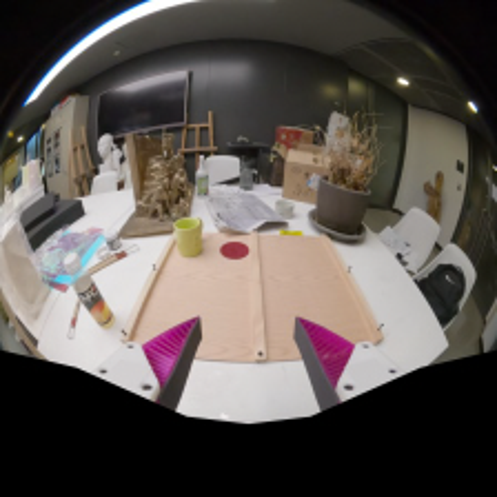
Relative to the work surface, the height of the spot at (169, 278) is 0.0 cm.
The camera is 35.2 cm above the work surface.
